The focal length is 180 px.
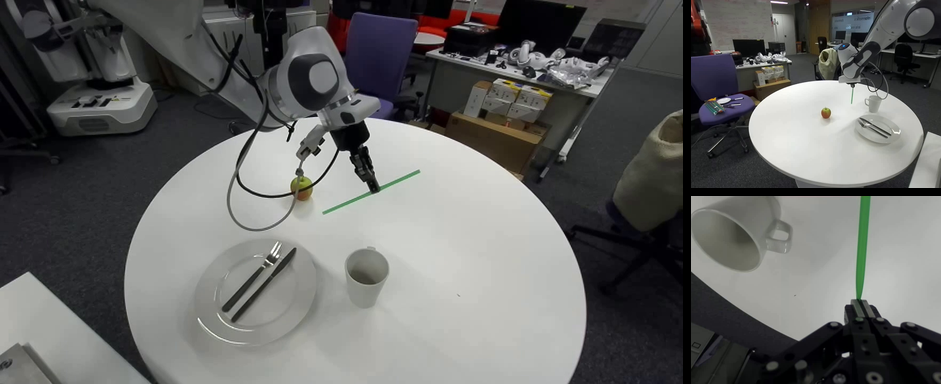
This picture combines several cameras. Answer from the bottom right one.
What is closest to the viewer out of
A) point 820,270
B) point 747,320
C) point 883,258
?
point 883,258

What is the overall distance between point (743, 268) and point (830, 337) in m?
0.194

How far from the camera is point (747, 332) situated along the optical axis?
265.5 centimetres

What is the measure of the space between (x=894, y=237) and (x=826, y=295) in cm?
20.1

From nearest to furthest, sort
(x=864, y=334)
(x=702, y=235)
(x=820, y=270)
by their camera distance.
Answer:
(x=864, y=334)
(x=702, y=235)
(x=820, y=270)

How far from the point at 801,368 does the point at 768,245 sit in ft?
0.608

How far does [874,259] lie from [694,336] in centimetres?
310.3

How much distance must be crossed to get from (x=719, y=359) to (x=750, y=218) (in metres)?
3.165

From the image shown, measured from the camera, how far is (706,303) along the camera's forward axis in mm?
2278

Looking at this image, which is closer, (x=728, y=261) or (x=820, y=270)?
(x=728, y=261)

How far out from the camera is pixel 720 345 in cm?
290.6

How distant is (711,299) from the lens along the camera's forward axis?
2.175 m

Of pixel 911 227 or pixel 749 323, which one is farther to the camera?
pixel 749 323

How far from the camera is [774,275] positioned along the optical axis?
41.0cm

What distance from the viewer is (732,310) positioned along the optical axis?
2.266m

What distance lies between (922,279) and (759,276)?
348mm

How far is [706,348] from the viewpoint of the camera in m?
2.709

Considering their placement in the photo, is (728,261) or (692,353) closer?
(728,261)

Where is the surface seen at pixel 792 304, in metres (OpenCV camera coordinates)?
(-0.060, 0.038, 0.476)

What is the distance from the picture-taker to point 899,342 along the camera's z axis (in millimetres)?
94

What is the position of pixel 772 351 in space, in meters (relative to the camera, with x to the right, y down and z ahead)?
(-0.715, 1.031, 3.034)

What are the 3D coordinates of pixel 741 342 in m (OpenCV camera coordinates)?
(-1.237, 0.876, 3.023)

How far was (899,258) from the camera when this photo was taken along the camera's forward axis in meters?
0.298
